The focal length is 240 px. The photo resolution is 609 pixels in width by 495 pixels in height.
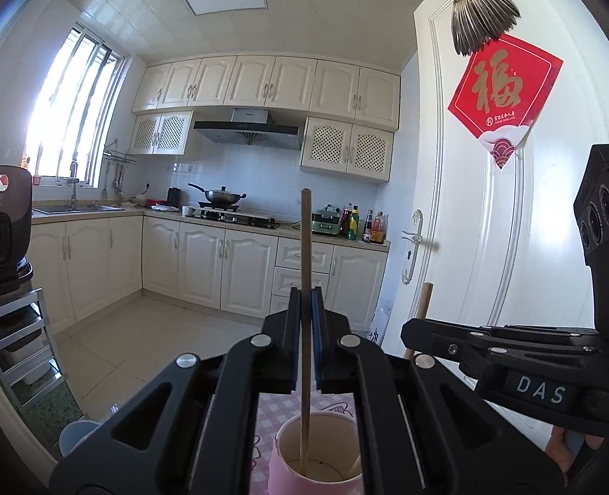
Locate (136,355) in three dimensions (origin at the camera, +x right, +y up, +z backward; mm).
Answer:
(-997, -661, -1067)

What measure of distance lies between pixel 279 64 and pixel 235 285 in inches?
73.95

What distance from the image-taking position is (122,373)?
87.8cm

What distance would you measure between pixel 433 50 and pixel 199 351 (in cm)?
194.7

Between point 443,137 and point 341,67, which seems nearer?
point 443,137

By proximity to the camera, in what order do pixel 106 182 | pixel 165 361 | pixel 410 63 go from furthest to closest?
pixel 106 182 → pixel 410 63 → pixel 165 361

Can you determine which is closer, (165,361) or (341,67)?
(165,361)

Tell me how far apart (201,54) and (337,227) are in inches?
82.20

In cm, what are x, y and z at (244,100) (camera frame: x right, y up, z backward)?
(-50.5, 120.8, -167.9)

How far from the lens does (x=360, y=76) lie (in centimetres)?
162.1

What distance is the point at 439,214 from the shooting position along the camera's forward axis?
0.630m

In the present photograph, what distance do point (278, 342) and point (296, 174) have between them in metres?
2.191

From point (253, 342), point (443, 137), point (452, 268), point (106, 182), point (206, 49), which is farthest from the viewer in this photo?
point (106, 182)

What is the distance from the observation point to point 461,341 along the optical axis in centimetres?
8.6

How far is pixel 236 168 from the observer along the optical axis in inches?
84.75

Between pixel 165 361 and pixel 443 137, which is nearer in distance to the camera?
pixel 443 137

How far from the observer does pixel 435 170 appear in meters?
0.644

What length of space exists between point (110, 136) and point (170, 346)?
1949mm

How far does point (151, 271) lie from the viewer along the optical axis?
1.783 metres

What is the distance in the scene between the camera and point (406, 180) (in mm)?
1528

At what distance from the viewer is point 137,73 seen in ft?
4.976

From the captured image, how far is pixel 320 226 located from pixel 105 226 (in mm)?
1605

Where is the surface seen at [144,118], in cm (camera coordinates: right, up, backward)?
(-166.0, 129.5, -180.0)
